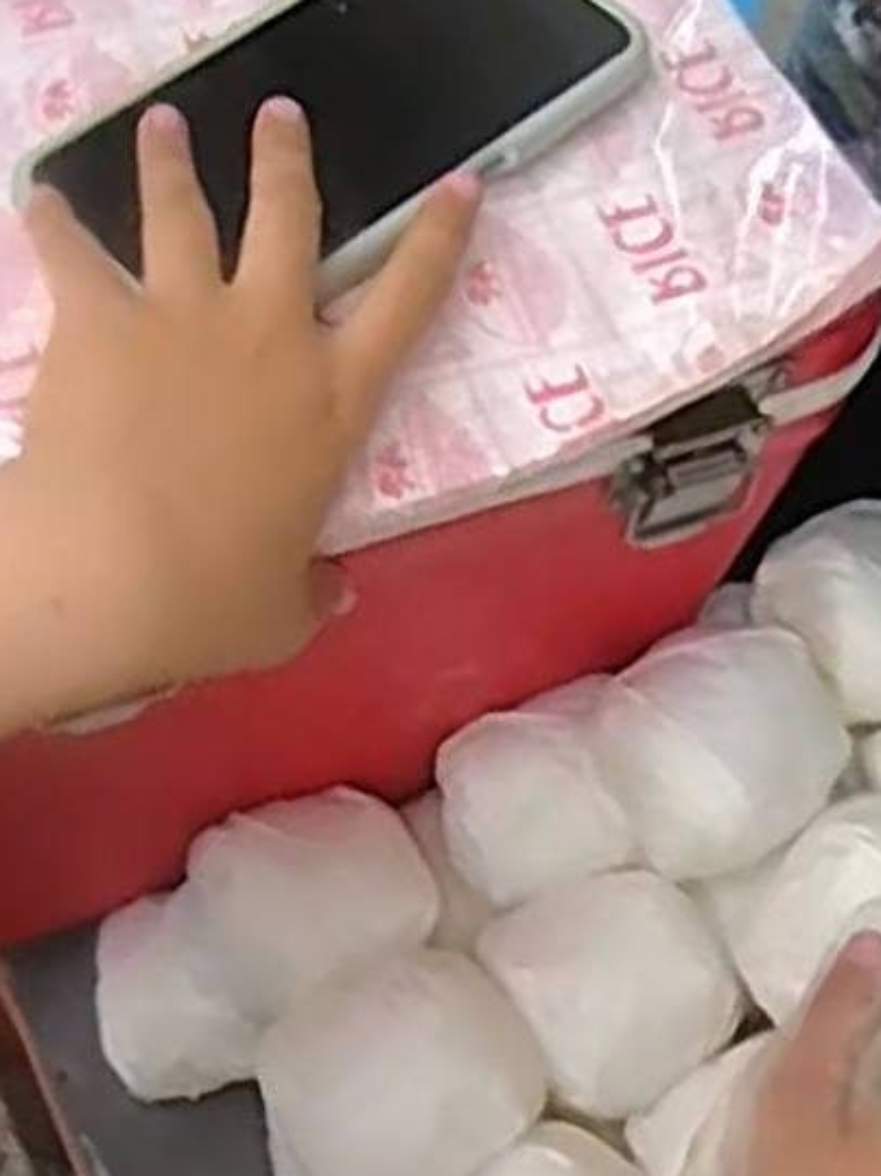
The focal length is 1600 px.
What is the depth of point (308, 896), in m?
0.52
